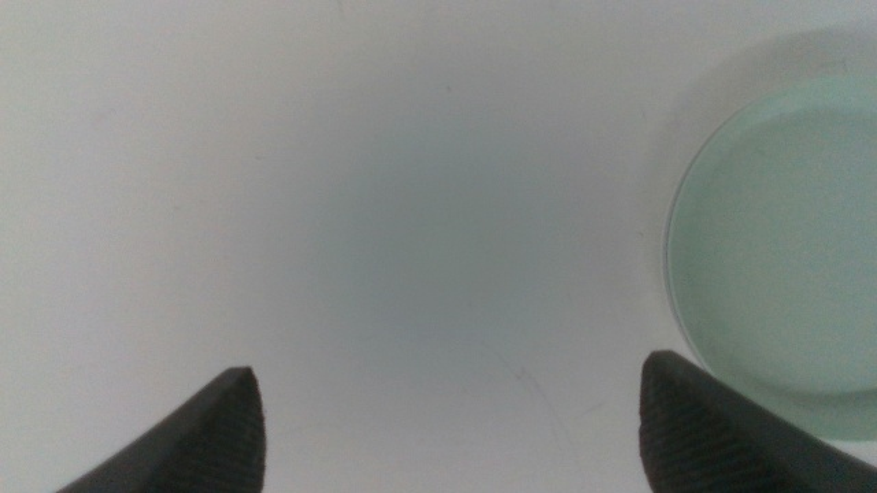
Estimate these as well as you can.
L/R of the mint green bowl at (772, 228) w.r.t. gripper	right
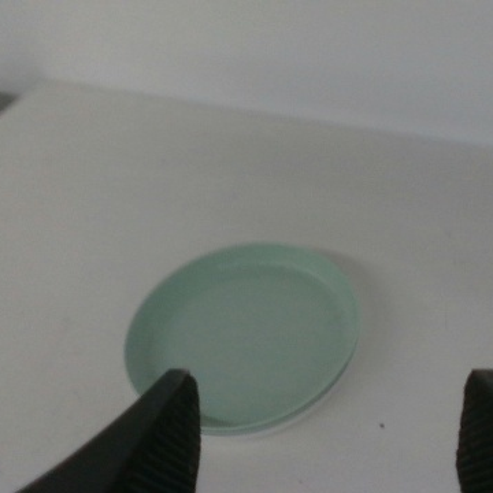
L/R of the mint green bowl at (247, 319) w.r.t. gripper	left
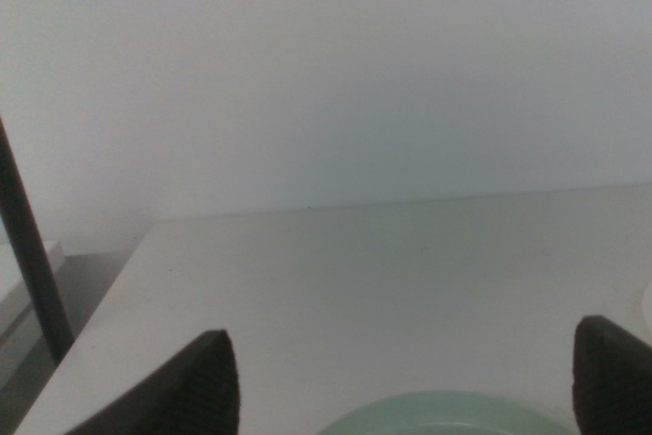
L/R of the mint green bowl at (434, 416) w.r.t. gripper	right
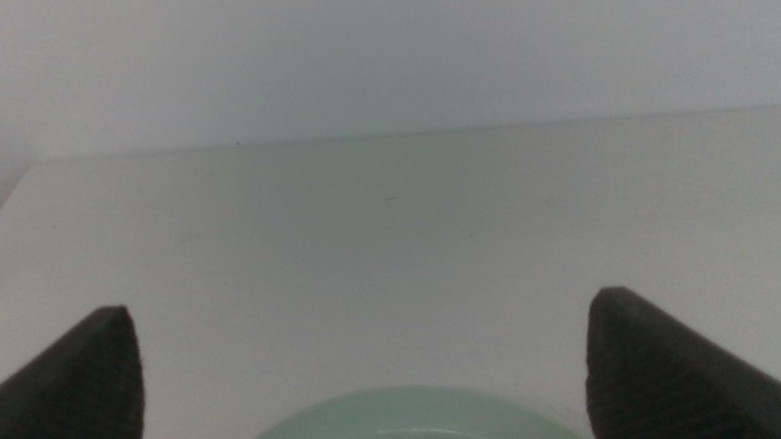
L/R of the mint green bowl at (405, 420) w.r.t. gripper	right
